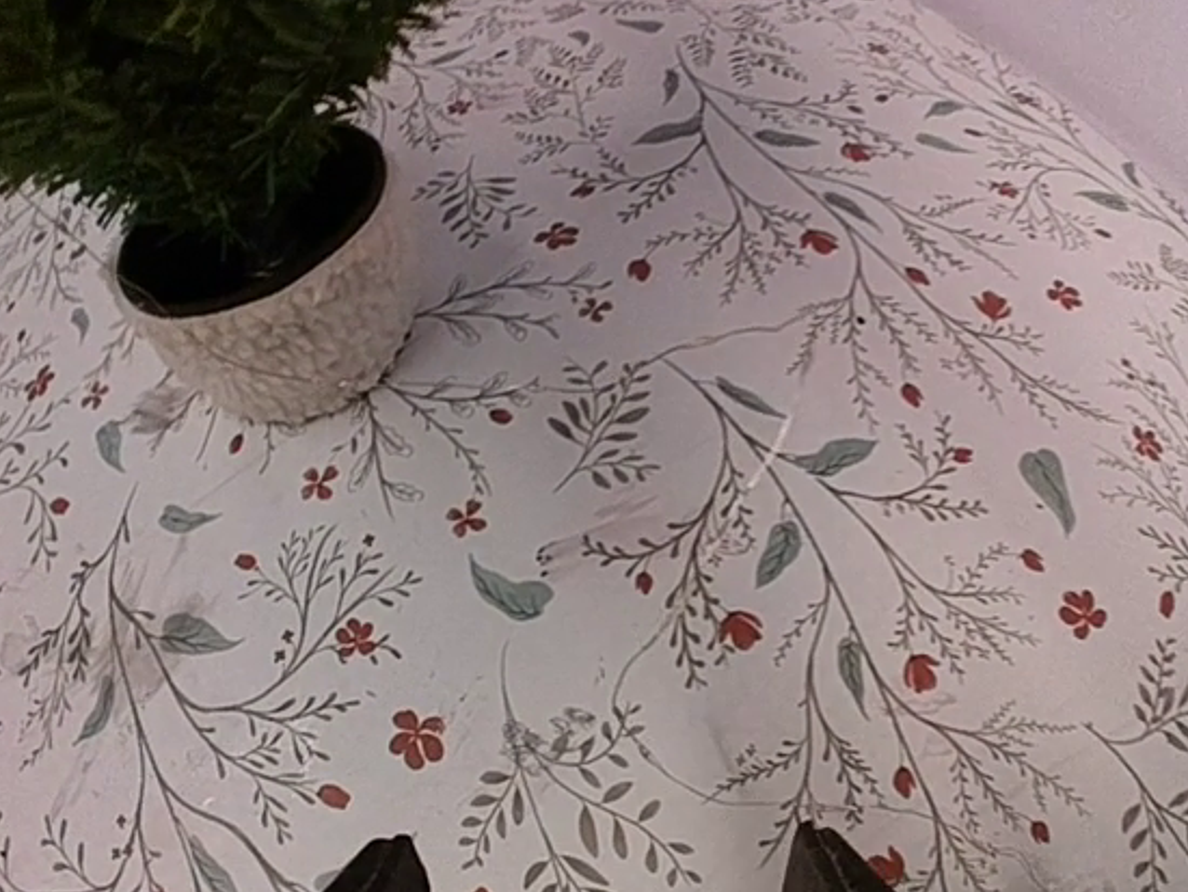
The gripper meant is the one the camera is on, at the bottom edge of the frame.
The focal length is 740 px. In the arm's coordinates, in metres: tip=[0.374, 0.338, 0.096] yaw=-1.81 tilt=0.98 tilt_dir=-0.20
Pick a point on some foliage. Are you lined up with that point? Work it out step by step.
Foliage: at (115, 126)
Where the gripper would land if lowered straight down: (618, 881)
Gap right in the image ≈ -0.095 m
Gap up in the image ≈ 0.125 m
Image right, in the arm's axes = (cos(yaw), sin(yaw)) = (cos(-1.81), sin(-1.81)) = (-0.237, -0.972)
Image up, in the arm's axes = (-sin(yaw), cos(yaw)) = (0.972, -0.237)
Move = gap right × image right + gap up × image up = -0.095 × (-0.237, -0.972) + 0.125 × (0.972, -0.237) = (0.144, 0.063) m
New position = tip + move = (0.374, 0.338) + (0.144, 0.063) = (0.518, 0.401) m
Distance to move = √(0.144² + 0.063²) = 0.157 m
Lined up (within 0.02 m)? 0.157 ≥ 0.02, so no
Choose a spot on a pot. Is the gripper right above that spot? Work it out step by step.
Pot: at (281, 346)
Where the gripper would land if lowered straight down: (618, 881)
Gap right in the image ≈ -0.096 m
Gap up in the image ≈ 0.143 m
Image right, in the arm's axes = (cos(yaw), sin(yaw)) = (cos(-1.81), sin(-1.81)) = (-0.237, -0.972)
Image up, in the arm's axes = (-sin(yaw), cos(yaw)) = (0.972, -0.237)
Move = gap right × image right + gap up × image up = -0.096 × (-0.237, -0.972) + 0.143 × (0.972, -0.237) = (0.162, 0.059) m
New position = tip + move = (0.374, 0.338) + (0.162, 0.059) = (0.536, 0.397) m
Distance to move = √(0.162² + 0.059²) = 0.172 m
Lined up (within 0.02 m)? 0.172 ≥ 0.02, so no
